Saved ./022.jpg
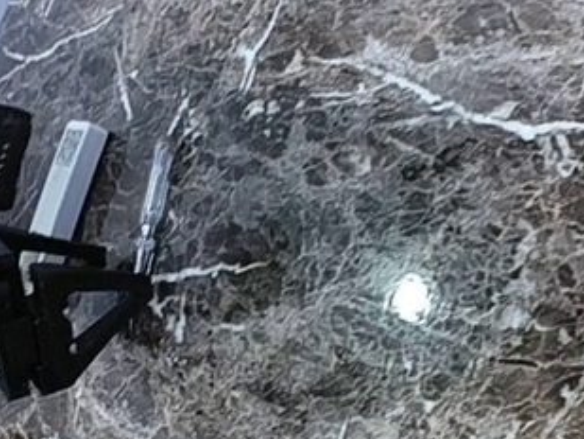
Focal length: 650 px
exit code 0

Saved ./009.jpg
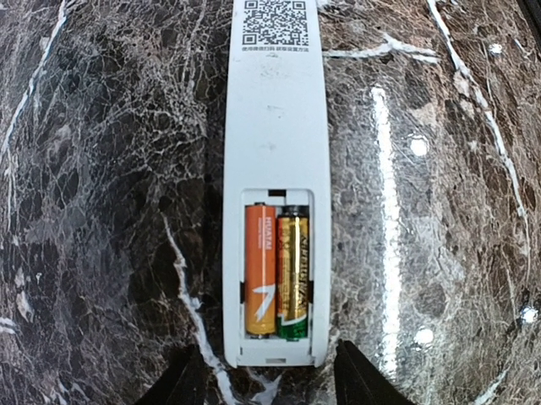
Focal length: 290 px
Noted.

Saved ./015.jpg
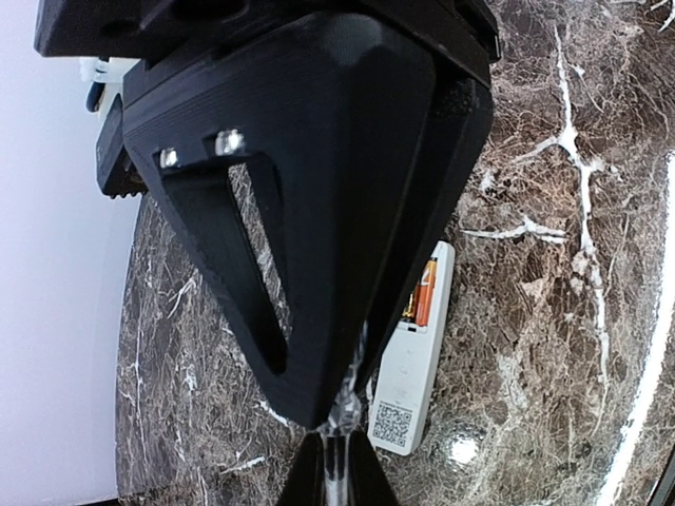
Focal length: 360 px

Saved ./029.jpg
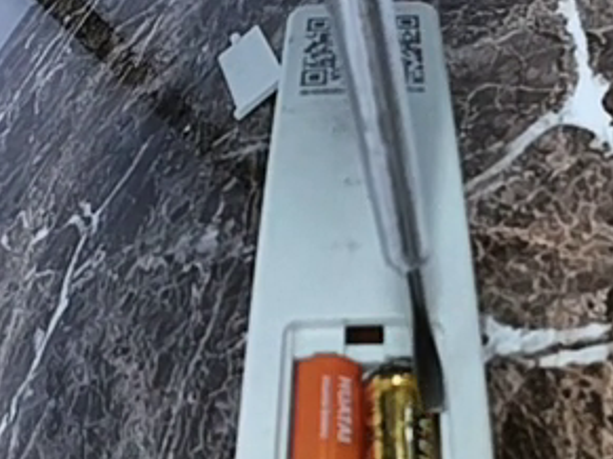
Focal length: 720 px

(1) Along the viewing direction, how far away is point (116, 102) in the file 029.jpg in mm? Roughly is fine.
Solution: 379
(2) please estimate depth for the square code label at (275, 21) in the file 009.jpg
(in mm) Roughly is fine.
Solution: 99
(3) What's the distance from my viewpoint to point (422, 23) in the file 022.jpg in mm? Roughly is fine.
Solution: 328
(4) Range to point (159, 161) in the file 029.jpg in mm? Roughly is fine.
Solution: 306
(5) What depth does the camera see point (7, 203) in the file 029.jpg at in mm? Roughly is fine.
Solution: 405
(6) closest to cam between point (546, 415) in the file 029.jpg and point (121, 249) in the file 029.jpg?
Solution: point (546, 415) in the file 029.jpg
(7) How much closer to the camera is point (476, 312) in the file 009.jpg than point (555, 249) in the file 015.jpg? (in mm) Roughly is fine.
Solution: 93
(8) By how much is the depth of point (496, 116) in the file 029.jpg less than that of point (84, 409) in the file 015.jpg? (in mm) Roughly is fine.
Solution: 333
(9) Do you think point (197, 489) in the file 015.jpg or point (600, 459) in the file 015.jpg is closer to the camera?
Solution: point (600, 459) in the file 015.jpg
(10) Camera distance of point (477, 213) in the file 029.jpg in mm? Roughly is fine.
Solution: 179
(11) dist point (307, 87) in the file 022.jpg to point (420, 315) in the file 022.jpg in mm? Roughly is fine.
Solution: 151
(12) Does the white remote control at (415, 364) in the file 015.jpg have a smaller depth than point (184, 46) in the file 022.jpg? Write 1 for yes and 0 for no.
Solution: 1
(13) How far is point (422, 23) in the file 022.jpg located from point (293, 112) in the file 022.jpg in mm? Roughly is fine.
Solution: 87
